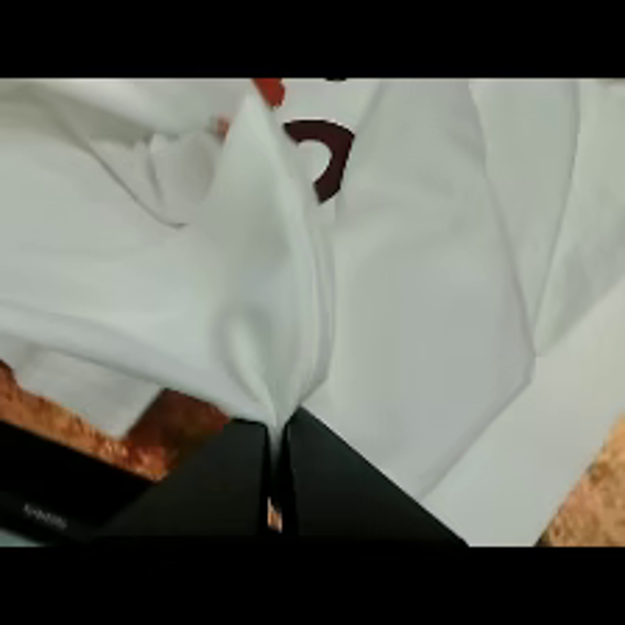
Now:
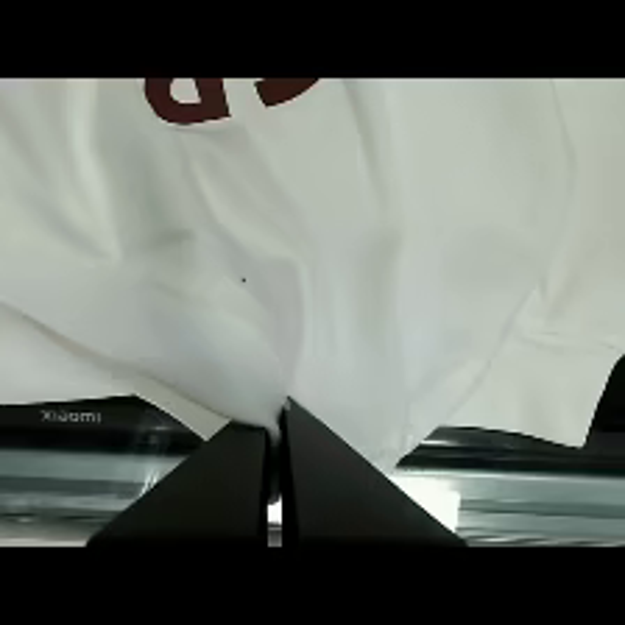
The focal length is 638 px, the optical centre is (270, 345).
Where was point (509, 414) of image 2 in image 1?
out of view
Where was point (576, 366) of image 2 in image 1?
out of view
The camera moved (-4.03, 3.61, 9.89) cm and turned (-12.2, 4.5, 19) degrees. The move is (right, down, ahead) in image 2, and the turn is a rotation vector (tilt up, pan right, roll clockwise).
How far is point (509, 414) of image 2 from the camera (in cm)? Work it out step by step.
Match in image 1: out of view, so can't triangulate
Estimated depth ~ 30.3 cm
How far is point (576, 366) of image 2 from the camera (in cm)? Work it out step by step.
Match in image 1: out of view, so can't triangulate
Estimated depth ~ 29.8 cm
